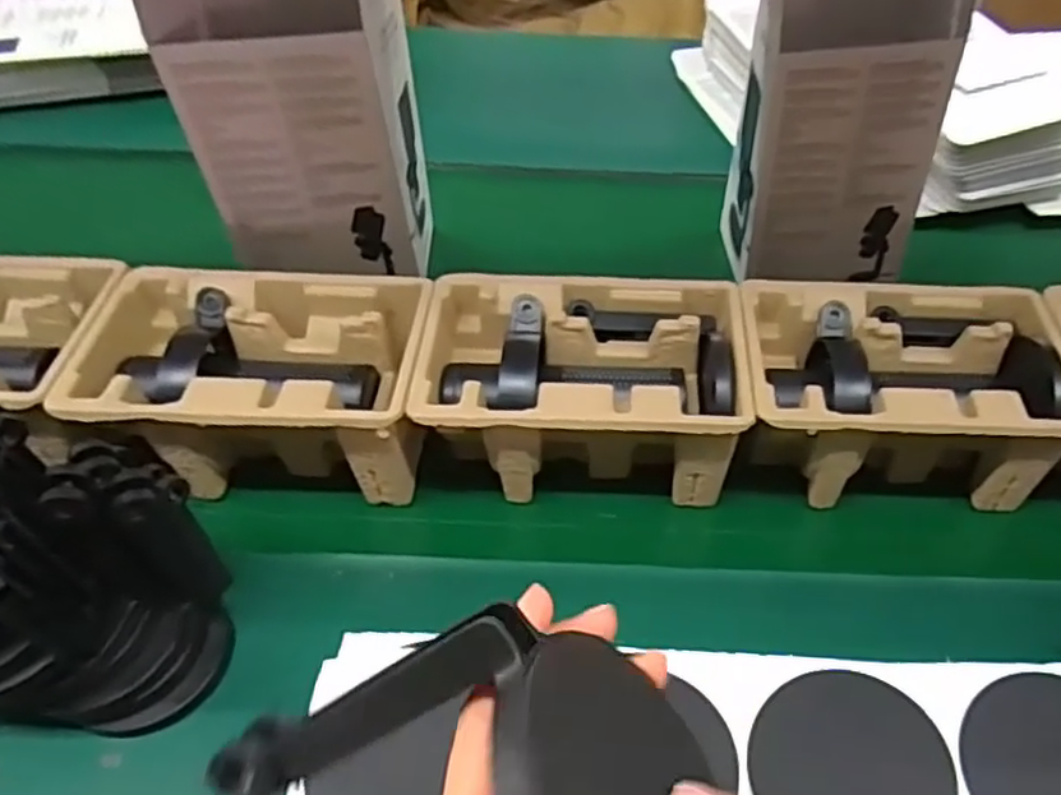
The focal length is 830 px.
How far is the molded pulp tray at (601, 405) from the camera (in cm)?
61.0
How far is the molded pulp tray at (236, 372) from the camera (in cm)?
60.4
